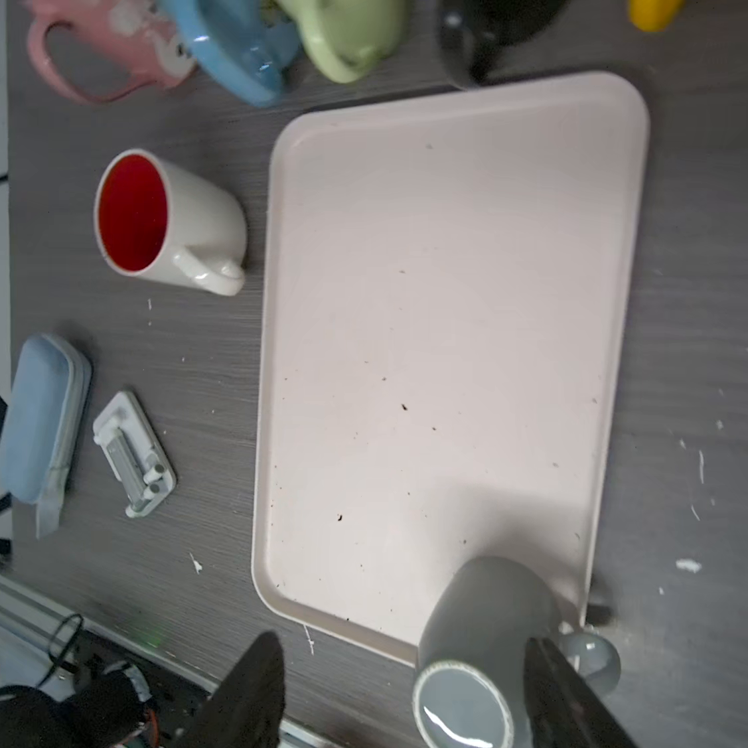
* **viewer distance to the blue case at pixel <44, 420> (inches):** 18
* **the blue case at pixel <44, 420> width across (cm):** 8
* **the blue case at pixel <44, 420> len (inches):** 7
